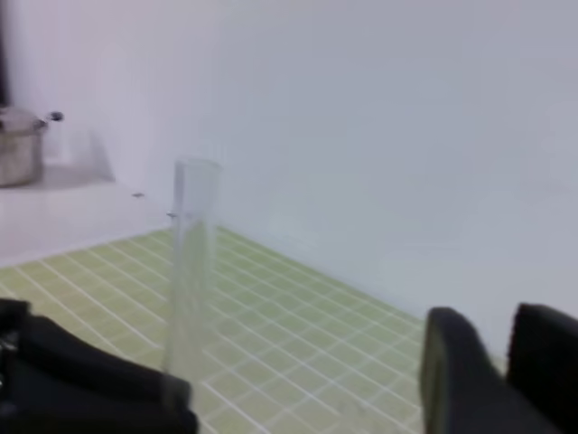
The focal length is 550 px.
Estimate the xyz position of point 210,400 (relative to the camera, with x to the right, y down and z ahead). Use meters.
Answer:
(-0.074, 0.181, 0.592)

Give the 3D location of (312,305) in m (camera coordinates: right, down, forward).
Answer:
(0.050, 0.108, 0.817)

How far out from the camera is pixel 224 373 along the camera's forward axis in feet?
2.097

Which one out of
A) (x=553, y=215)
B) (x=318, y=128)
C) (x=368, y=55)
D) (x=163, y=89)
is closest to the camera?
(x=553, y=215)

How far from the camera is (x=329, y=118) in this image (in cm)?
85.6

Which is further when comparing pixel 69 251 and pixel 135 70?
pixel 135 70

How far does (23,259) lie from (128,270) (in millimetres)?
170

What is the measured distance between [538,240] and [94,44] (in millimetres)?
1064

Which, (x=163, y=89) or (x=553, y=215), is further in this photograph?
(x=163, y=89)

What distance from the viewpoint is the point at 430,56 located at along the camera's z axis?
722mm

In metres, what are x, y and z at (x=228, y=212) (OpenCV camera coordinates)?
(-0.099, -0.038, 1.074)

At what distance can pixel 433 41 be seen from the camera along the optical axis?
2.346 ft

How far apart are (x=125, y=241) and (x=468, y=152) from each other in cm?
59.3

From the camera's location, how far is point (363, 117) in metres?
0.813

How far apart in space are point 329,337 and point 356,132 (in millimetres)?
309

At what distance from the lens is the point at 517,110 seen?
658 millimetres

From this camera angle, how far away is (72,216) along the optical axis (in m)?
1.094

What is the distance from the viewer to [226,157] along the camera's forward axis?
1047mm

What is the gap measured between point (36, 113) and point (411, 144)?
3.941ft

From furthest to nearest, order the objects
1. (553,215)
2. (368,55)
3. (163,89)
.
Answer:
(163,89), (368,55), (553,215)

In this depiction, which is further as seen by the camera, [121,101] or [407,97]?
[121,101]

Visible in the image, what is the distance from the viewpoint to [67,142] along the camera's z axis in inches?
58.14

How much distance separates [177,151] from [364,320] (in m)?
0.574
